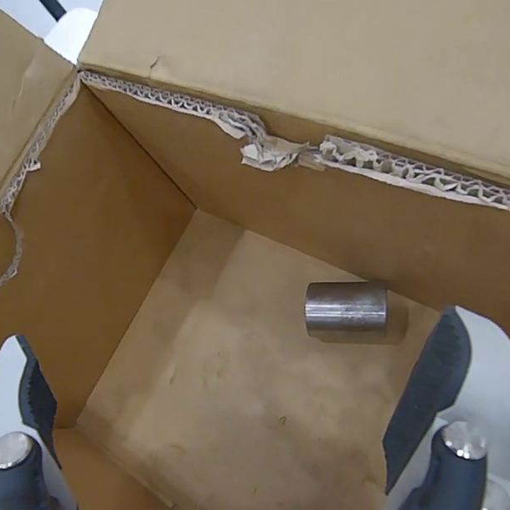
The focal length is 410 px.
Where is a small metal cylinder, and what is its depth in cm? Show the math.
Position in the image: (348, 309)
Opposite edges: (305, 311), (388, 311)
Span in pixels = 388 - 305 = 83 px
Real span: about 5.2 cm
Depth = focal length * real span / span in pixels = 410 * 5.2 / 83 = 25.7 cm
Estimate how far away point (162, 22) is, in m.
0.188
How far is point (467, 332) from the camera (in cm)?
8.5
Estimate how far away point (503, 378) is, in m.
0.080
